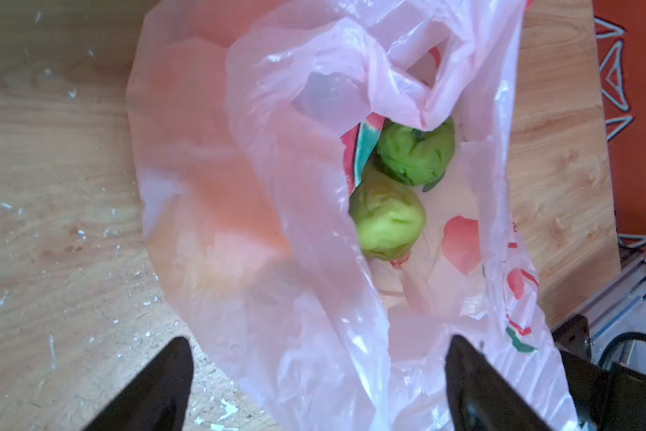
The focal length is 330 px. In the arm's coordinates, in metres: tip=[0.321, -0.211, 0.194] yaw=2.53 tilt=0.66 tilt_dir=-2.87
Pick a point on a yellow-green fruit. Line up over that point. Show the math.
Yellow-green fruit: pixel (388, 214)
Where the gripper would land: (209, 244)
Gap right in the image ≈ 0.118 m
Gap up in the image ≈ 0.022 m
Image right, in the arm's axes = (cos(yaw), sin(yaw)) = (cos(2.53), sin(2.53)) = (-0.819, 0.574)
Image up, in the arm's axes = (-sin(yaw), cos(yaw)) = (-0.574, -0.819)
Move = gap right * image right + gap up * image up = 0.118 * (-0.819, 0.574) + 0.022 * (-0.574, -0.819) = (-0.109, 0.050) m
Target = tip + move = (0.321, -0.211) + (-0.109, 0.050) = (0.212, -0.161) m
Distance to move = sqrt((-0.109)^2 + 0.050^2) = 0.120 m
Lined up already (within 0.02 m)? 0.120 >= 0.02, so no
